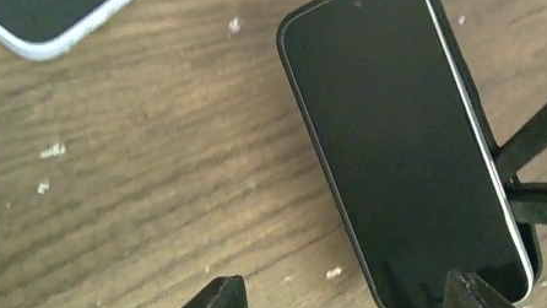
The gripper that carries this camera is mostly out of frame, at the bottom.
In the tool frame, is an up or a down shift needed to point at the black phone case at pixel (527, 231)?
Down.
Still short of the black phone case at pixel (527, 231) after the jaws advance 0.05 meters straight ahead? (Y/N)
Y.
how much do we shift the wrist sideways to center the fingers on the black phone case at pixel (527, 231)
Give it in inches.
Right: 3.0 inches.
